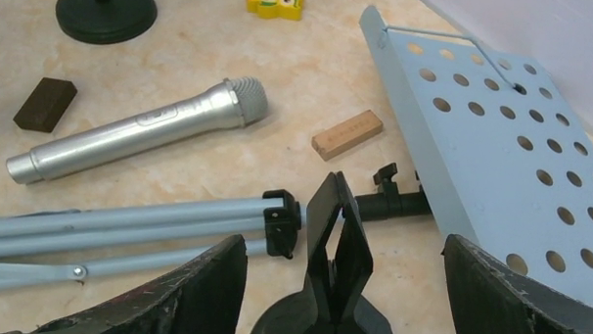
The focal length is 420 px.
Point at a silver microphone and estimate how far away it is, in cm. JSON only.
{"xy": [231, 105], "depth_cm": 41.0}
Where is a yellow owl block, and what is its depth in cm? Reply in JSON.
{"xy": [275, 1], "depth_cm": 53.4}
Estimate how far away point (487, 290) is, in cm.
10.4
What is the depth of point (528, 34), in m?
0.537
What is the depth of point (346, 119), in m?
0.447
